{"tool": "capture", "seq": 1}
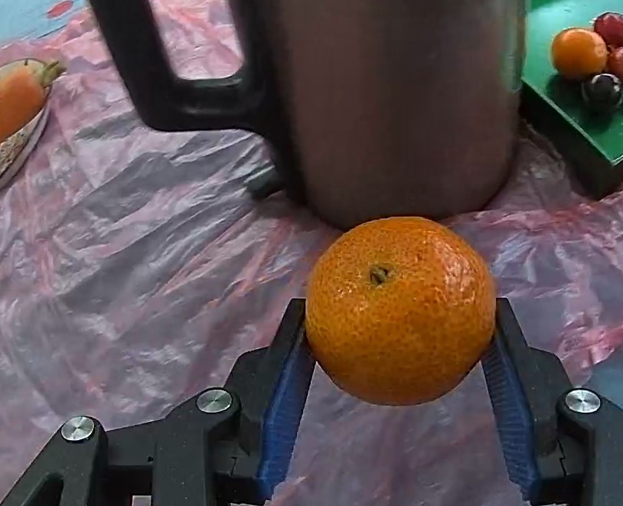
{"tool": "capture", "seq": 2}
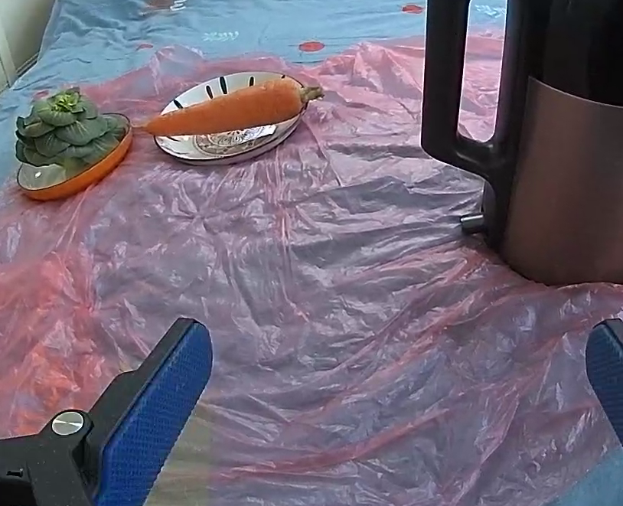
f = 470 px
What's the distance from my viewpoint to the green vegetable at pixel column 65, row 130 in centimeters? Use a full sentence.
In this image, the depth of the green vegetable at pixel column 65, row 130 is roughly 50.1 centimetres.
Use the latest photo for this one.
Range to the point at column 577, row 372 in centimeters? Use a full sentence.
The camera sees the point at column 577, row 372 at a depth of 25.4 centimetres.
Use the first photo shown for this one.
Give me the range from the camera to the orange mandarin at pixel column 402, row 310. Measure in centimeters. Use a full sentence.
The distance from the camera to the orange mandarin at pixel column 402, row 310 comes out to 9.2 centimetres.
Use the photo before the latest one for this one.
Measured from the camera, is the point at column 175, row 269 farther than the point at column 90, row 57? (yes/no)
No
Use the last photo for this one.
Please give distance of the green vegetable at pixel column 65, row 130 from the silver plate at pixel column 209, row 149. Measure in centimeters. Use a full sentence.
The silver plate at pixel column 209, row 149 lies at a distance from the green vegetable at pixel column 65, row 130 of about 19.0 centimetres.
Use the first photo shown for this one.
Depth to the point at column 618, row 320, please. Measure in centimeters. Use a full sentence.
The point at column 618, row 320 sits 18.6 centimetres from the camera.
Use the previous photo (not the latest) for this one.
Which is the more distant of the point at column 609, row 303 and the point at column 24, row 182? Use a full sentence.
For the point at column 609, row 303 versus the point at column 24, row 182, the deeper object is the point at column 24, row 182.
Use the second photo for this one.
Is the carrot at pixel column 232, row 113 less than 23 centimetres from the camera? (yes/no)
No
